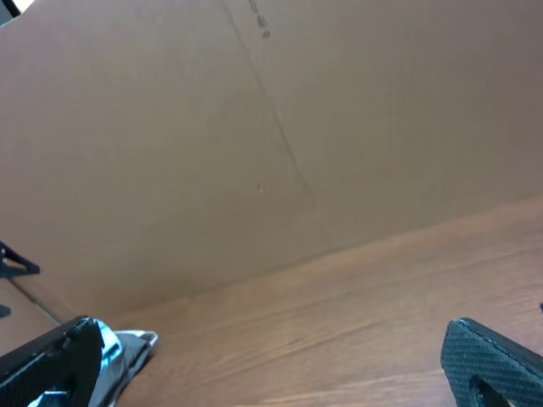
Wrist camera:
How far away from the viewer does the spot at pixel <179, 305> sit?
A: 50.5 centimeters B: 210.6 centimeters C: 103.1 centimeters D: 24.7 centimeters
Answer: C: 103.1 centimeters
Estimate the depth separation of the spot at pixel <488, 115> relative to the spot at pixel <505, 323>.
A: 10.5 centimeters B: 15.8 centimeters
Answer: B: 15.8 centimeters
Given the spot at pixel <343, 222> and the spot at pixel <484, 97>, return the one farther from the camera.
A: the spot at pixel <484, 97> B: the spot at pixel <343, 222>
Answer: B: the spot at pixel <343, 222>
